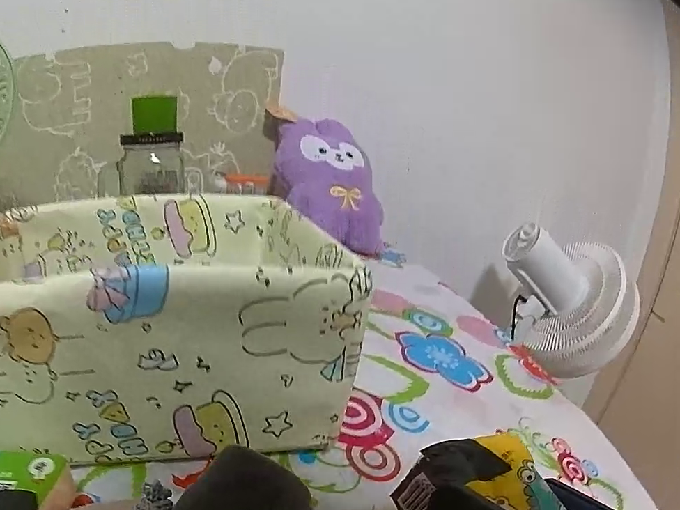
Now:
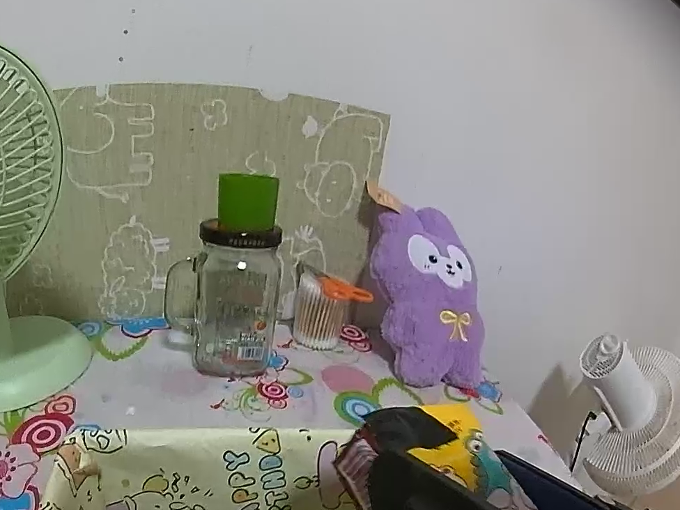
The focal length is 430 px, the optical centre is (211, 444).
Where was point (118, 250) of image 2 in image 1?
[66, 175]
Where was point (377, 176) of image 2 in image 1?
[276, 98]
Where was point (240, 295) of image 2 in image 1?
[156, 186]
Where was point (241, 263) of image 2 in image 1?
[153, 157]
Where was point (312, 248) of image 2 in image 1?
[226, 160]
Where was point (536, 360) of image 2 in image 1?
[463, 259]
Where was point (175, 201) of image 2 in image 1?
[109, 132]
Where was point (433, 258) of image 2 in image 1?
[322, 150]
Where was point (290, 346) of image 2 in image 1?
hidden
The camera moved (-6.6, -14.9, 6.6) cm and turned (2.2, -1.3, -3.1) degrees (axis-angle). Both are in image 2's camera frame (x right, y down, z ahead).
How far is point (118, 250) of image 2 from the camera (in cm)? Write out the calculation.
In image 1: (66, 175)
Lens distortion: too large to triangulate
Depth by eye ≈ 44.5 cm
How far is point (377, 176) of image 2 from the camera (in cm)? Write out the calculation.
In image 1: (276, 98)
Lens distortion: too large to triangulate
Depth by eye ≈ 40.3 cm
